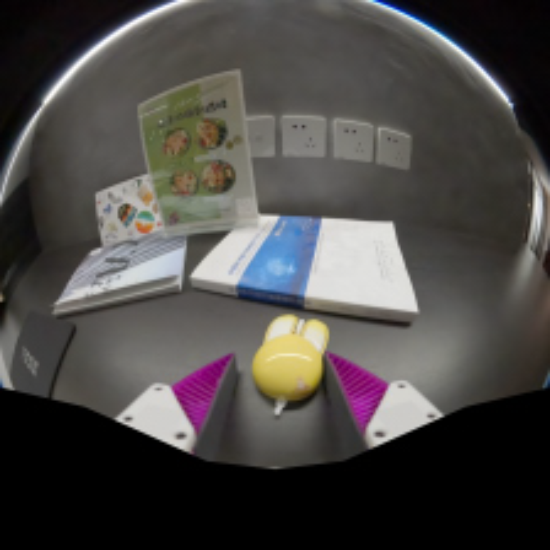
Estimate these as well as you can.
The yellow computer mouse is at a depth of 0.14 m.
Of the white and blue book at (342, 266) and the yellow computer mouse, the white and blue book is less tall.
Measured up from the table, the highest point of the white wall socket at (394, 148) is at 0.23 m.
